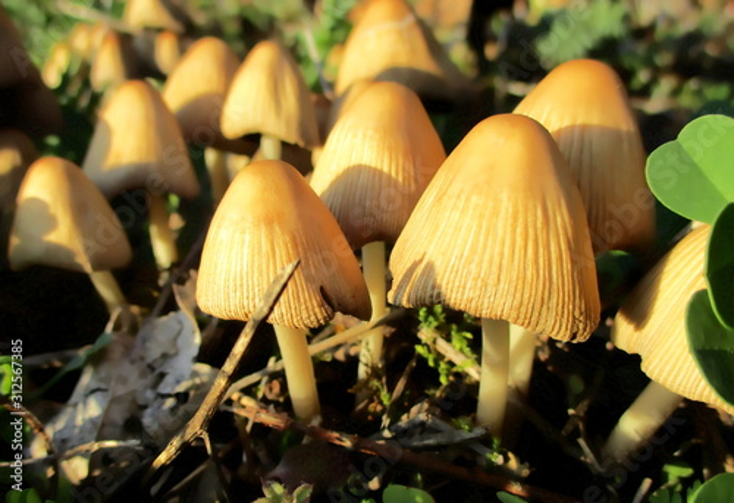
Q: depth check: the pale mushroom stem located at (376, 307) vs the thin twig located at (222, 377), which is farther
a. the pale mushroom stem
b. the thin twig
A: a. the pale mushroom stem
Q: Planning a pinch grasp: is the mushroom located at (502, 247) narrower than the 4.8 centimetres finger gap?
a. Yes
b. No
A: a. Yes
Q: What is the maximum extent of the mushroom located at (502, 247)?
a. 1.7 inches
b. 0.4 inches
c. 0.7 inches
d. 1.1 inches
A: a. 1.7 inches
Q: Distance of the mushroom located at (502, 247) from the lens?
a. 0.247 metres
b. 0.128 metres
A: b. 0.128 metres
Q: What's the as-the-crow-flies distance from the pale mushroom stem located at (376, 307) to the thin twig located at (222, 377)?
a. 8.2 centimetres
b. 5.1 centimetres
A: b. 5.1 centimetres
